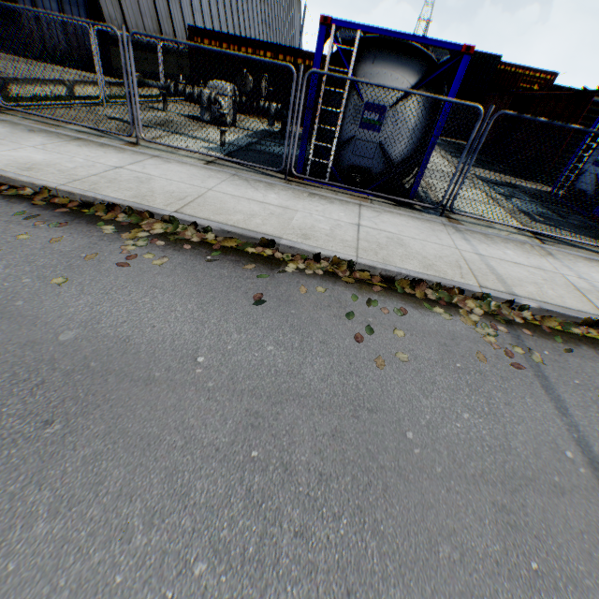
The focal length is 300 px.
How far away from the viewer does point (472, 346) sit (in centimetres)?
360

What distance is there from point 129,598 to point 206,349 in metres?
1.70

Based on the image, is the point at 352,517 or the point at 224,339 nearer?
the point at 352,517

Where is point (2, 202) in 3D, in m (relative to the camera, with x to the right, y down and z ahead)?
(-4.37, -1.42, 4.40)

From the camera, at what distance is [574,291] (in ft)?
16.1

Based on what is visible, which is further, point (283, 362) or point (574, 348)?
point (574, 348)

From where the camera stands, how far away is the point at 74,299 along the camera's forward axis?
10.1ft

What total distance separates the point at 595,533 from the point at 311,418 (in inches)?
84.5

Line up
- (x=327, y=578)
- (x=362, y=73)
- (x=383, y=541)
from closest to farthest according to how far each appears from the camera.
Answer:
(x=327, y=578)
(x=383, y=541)
(x=362, y=73)

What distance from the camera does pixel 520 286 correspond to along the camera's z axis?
15.4ft

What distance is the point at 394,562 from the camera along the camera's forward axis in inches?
70.6

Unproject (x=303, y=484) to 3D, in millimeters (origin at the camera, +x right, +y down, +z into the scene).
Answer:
(29, 1268, 2055)

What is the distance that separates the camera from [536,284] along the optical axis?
489cm

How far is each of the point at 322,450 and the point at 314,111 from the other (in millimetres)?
7040

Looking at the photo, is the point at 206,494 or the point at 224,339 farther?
the point at 224,339

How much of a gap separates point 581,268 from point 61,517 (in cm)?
825

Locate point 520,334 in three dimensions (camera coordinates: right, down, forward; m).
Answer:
(2.95, 0.47, 3.99)

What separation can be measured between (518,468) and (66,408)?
352 centimetres

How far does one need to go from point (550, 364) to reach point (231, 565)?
13.0 ft

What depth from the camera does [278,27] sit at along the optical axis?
36.1m

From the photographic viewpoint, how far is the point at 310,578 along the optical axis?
5.48 ft

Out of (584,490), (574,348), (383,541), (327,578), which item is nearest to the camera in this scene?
(327,578)

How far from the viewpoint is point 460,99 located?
2503 centimetres
